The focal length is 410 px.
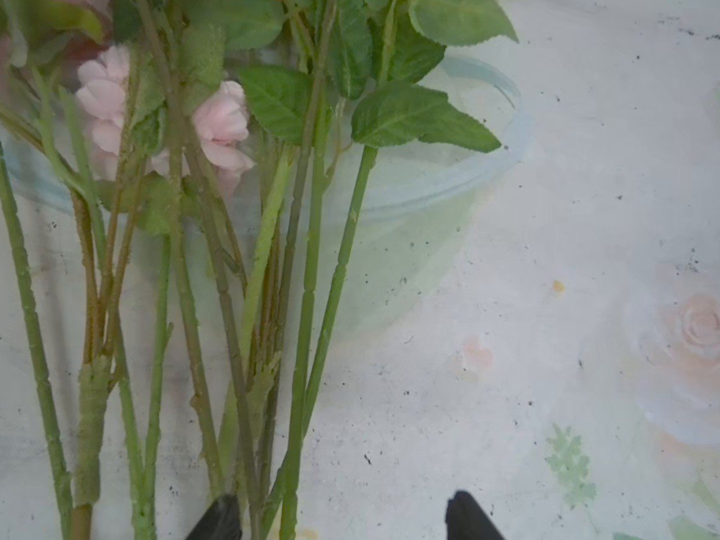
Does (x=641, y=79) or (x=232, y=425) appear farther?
(x=641, y=79)

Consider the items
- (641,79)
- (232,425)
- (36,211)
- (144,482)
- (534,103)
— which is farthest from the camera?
(641,79)

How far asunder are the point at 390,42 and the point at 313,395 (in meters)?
0.16

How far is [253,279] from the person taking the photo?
17.5 cm

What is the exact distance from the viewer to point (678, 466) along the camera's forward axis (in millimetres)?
210

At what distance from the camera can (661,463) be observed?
209 mm

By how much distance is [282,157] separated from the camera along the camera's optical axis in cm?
19.0

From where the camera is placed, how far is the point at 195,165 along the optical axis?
179mm

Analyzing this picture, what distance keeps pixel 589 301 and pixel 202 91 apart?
8.55 inches

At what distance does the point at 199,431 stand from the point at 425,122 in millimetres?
162

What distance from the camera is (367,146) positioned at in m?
0.19

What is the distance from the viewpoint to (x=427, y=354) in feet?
0.66

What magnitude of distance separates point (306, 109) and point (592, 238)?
0.17 meters

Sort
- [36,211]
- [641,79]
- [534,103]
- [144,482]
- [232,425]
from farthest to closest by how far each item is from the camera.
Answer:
[641,79] → [534,103] → [36,211] → [232,425] → [144,482]

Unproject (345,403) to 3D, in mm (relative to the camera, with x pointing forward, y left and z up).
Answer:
(189, 8, -58)

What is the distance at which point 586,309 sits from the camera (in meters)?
0.23

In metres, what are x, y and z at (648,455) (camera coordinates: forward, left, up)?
(0.209, -0.144, -0.087)

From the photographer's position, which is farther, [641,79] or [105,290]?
[641,79]

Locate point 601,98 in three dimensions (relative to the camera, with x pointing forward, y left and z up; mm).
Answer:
(266, -150, 100)

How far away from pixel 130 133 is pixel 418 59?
136mm

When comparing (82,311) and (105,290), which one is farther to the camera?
(82,311)

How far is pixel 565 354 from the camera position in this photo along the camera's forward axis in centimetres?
21.5

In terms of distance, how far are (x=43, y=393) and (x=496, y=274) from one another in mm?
212
